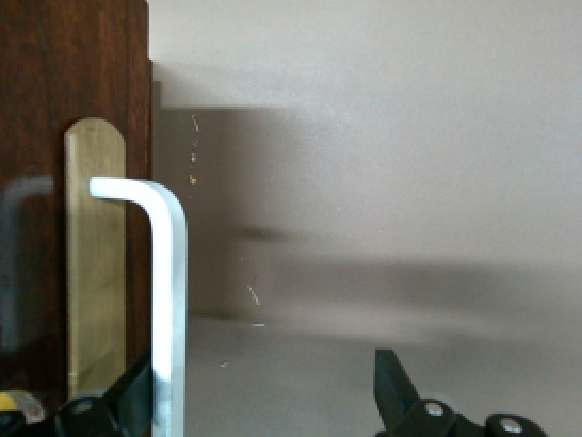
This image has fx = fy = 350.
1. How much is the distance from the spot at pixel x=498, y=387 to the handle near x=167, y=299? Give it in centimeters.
24.9 centimetres
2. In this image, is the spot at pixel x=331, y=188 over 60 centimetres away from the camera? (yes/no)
No
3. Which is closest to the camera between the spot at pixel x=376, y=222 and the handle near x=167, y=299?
The handle near x=167, y=299
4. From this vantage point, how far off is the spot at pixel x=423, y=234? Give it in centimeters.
25.3 centimetres
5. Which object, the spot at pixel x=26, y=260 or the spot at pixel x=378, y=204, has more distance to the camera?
The spot at pixel x=378, y=204
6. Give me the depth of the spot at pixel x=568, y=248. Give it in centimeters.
23.6 centimetres
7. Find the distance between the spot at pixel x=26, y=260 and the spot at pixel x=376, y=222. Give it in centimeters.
20.5 centimetres
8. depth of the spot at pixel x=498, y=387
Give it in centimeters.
25.4 centimetres
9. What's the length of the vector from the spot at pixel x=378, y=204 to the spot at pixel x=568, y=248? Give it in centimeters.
13.0 centimetres
